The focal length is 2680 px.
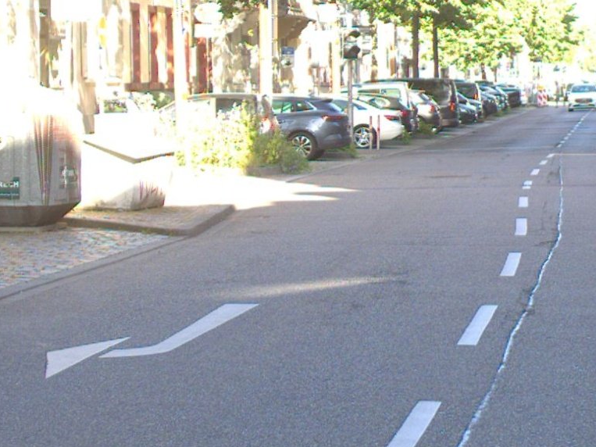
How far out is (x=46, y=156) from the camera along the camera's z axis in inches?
1117

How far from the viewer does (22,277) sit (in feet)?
72.1

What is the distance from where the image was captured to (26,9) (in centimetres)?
5611

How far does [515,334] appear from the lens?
16.9m

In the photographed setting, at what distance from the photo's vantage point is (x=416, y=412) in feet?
42.0

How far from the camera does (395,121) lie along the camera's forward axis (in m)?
66.2

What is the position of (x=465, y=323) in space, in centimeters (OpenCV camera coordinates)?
(110, 66, 1773)

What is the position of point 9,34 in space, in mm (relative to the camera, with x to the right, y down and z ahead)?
(-5784, -3760, 53768)

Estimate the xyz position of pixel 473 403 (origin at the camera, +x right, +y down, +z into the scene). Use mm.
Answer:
(872, 884, 13288)

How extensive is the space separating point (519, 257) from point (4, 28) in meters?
30.5

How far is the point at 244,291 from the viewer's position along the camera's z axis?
67.1ft

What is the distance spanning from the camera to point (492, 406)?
13216mm

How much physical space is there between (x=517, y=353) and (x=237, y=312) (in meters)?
3.25

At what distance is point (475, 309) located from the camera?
18775mm
